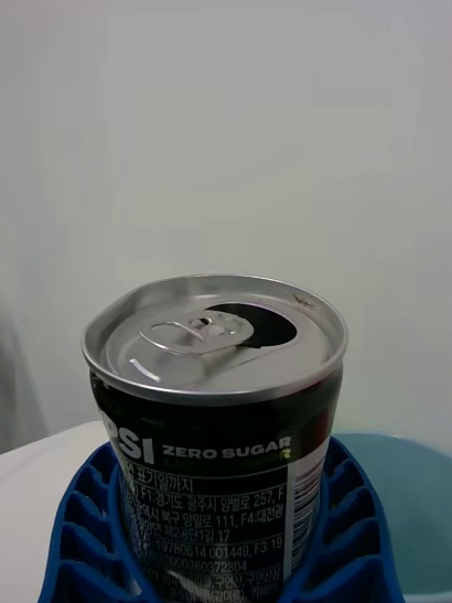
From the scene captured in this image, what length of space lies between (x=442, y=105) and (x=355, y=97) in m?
0.071

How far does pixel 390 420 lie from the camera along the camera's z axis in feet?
1.238

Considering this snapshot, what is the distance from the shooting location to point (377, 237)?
353mm

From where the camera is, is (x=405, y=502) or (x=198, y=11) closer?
(x=405, y=502)

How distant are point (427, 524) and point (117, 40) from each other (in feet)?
2.170

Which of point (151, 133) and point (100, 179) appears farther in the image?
point (100, 179)

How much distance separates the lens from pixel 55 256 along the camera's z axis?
96.4 cm

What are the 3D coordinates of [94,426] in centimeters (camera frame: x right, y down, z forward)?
(-27.1, 25.6, 88.4)

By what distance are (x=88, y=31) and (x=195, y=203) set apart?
13.68 inches

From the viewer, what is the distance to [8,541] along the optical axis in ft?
1.871

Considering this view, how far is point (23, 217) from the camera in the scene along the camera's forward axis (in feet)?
3.480

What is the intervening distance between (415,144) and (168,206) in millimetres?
336

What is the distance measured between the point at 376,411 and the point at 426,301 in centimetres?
11.3

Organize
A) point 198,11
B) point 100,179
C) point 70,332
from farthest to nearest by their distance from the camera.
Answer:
point 70,332
point 100,179
point 198,11

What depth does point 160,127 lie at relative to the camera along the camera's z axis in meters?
0.551

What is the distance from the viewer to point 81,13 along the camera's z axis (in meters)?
0.641

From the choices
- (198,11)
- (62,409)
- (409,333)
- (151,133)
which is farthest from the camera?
(62,409)

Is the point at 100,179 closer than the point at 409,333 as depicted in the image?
No

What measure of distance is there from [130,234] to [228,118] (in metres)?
0.281

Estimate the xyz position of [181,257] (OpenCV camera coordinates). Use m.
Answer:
(-0.059, -0.059, 0.576)

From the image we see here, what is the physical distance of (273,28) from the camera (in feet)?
1.272

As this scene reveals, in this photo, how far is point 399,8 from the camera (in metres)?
0.304

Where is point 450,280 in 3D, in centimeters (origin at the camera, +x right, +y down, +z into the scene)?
(16.2, -1.5, 31.5)
